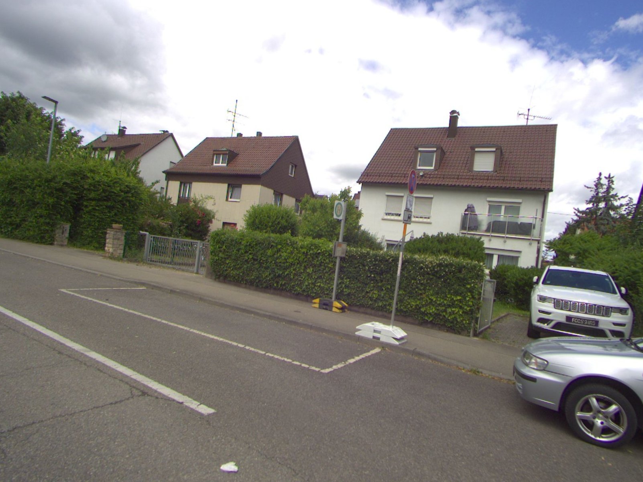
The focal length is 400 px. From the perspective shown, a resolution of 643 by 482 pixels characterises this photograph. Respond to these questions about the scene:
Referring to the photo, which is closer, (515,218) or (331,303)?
(331,303)

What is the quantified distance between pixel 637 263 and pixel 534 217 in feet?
33.5

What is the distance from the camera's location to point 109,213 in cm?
1852

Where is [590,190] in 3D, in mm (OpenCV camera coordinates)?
(25836, -4622, 37701)

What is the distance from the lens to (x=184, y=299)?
29.9 ft

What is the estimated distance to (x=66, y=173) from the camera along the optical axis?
57.4 feet

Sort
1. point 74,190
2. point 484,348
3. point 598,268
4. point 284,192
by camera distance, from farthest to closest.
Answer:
point 284,192, point 74,190, point 598,268, point 484,348

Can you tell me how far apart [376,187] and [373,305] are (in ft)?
55.4

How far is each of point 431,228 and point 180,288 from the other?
17.1 meters

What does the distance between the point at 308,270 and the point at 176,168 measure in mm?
27576

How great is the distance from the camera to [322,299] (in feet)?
30.9

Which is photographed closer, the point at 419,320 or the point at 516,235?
the point at 419,320

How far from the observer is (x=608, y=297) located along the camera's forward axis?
8.33m

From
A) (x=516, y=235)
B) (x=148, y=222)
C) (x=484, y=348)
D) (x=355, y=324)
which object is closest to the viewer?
(x=484, y=348)

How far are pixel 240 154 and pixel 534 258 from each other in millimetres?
23595

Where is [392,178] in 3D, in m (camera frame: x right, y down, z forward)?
(4.43, -3.74, 24.82)

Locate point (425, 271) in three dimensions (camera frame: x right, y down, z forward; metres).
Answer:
(2.28, 0.64, 8.63)

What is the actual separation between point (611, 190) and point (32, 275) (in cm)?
4473

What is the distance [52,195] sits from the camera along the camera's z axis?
1693cm

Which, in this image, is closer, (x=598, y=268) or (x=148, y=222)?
(x=598, y=268)

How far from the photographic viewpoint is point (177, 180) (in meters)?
33.3

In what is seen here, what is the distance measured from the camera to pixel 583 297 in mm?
8338

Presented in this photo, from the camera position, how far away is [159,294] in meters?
9.44
